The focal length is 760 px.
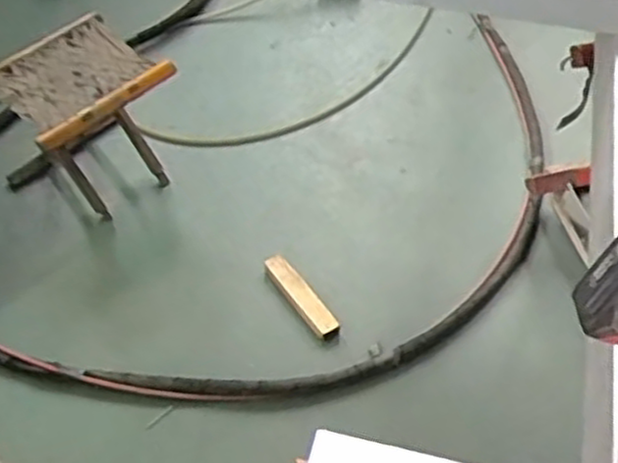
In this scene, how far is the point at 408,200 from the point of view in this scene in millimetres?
1449

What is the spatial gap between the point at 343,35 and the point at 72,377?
0.977m

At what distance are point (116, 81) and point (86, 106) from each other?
0.253ft

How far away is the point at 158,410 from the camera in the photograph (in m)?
1.161

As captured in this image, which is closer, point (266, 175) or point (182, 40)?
point (266, 175)

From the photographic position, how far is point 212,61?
5.489ft

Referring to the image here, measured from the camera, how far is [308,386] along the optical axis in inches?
46.15

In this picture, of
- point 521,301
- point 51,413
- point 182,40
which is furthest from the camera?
point 182,40

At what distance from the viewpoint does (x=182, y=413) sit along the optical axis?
1156 mm

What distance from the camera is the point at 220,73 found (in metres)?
1.644

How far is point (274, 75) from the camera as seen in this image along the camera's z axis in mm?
1658

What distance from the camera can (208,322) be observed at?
49.65 inches

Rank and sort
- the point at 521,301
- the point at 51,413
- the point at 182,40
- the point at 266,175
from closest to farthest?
the point at 51,413, the point at 521,301, the point at 266,175, the point at 182,40

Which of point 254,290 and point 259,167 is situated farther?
point 259,167

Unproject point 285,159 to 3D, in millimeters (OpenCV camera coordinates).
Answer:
(-47, -143, 1511)

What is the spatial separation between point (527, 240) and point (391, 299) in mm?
270

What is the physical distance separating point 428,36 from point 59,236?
930 millimetres

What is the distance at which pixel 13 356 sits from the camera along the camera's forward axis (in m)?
1.203

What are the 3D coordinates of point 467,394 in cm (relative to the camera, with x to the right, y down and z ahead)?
(24.6, 25.5, 118.6)

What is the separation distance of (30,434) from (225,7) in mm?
1078

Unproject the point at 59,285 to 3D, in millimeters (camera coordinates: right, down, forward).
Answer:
(-429, 94, 1312)

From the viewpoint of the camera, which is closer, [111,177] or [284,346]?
[284,346]

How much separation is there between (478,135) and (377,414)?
65.7 centimetres
